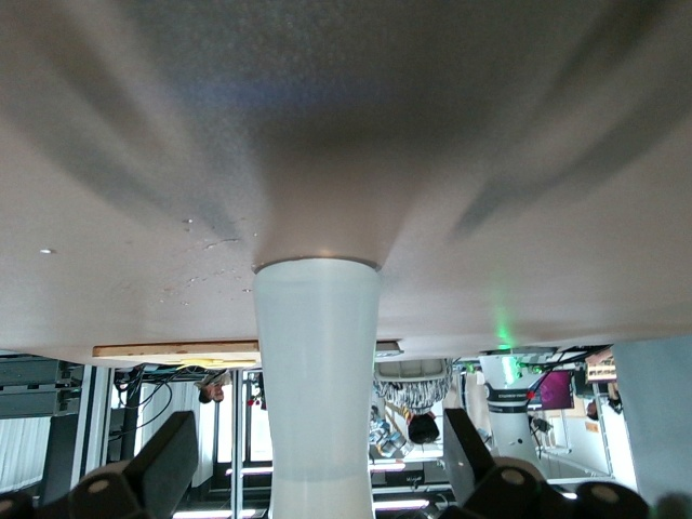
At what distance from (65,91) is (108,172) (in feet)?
0.113

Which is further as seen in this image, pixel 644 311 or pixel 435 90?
pixel 644 311

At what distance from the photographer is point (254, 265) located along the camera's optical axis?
21.4 centimetres

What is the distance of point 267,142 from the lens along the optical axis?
102 mm

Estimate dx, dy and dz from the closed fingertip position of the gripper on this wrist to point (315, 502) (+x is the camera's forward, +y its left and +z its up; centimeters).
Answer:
(2.1, 0.4, -4.8)

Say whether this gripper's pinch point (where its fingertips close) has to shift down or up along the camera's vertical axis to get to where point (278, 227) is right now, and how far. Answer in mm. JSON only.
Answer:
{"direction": "up", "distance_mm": 73}

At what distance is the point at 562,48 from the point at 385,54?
32 millimetres

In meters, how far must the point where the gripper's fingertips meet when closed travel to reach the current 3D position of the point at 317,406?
0.030

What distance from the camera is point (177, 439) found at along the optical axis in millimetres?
133

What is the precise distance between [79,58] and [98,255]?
13.3 cm

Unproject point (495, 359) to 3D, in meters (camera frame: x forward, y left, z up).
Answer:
(1.297, -0.458, -0.306)

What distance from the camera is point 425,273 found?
245 millimetres

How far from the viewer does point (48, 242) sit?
166 mm

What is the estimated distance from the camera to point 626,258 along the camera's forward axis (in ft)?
0.763

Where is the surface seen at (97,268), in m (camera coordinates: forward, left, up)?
(0.205, 0.124, -0.004)

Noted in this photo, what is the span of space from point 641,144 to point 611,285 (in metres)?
0.238

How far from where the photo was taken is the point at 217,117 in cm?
9.1

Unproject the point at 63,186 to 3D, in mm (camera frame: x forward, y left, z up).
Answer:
(120, 82, 22)

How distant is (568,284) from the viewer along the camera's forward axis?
0.298 m

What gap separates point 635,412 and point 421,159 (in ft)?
7.528

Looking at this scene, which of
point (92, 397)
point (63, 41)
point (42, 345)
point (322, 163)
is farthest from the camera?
point (92, 397)

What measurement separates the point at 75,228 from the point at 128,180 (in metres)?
0.052

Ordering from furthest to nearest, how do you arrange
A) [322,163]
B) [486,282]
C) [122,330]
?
[122,330] → [486,282] → [322,163]

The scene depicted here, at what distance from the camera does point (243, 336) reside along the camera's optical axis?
579 millimetres

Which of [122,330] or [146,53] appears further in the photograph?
[122,330]

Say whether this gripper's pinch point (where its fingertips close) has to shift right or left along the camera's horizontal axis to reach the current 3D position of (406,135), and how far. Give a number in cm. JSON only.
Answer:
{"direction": "right", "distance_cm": 2.5}
